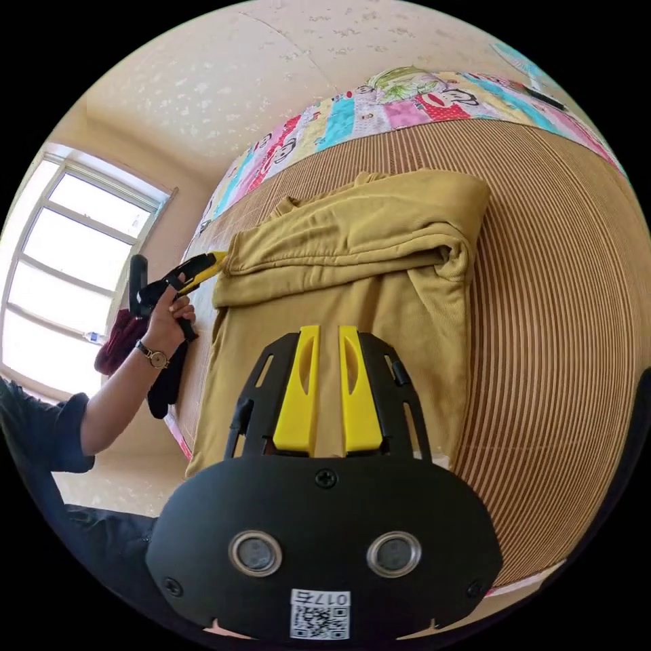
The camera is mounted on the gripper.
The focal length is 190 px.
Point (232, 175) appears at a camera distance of 86 cm.
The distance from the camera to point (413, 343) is 19 cm.
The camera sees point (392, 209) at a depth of 19 cm.
